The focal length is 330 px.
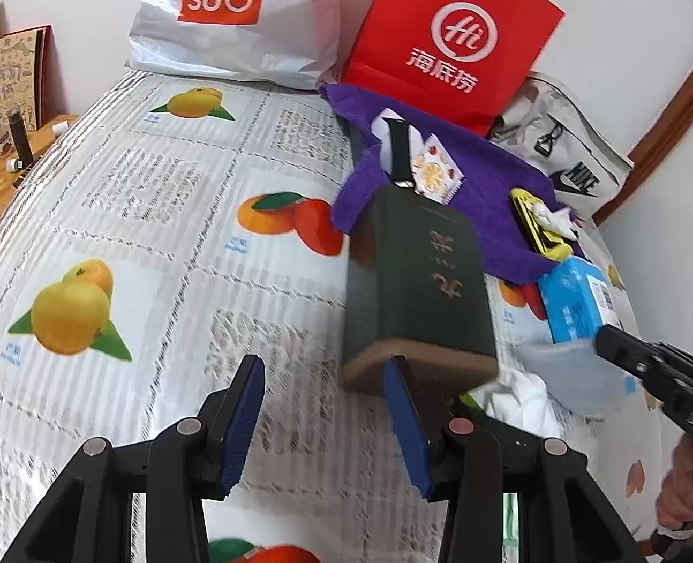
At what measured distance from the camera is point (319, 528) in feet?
0.455

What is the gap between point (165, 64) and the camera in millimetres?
274

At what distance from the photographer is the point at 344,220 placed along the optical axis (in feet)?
0.802

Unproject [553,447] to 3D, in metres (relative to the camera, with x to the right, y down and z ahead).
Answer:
(0.054, 0.042, 0.065)

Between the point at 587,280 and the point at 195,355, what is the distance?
14.05 inches

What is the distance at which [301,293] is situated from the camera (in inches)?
8.37

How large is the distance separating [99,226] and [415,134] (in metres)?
0.288

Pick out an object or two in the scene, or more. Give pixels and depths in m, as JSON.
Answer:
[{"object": "dark green box", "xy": [416, 294], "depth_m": 0.167}, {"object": "red paper bag", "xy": [453, 26], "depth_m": 0.298}]

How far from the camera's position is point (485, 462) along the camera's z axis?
0.063 metres

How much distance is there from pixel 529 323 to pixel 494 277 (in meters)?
0.061

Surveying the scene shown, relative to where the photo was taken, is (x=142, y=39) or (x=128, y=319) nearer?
(x=128, y=319)

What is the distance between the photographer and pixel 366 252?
0.661 feet

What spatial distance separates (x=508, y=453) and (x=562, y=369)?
215 millimetres

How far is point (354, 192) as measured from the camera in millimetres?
229

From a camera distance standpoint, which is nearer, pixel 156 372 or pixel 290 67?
pixel 156 372

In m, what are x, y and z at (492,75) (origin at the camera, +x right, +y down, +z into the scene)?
(0.202, -0.275, 0.348)

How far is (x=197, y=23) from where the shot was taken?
0.744 ft

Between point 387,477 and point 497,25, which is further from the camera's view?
point 497,25
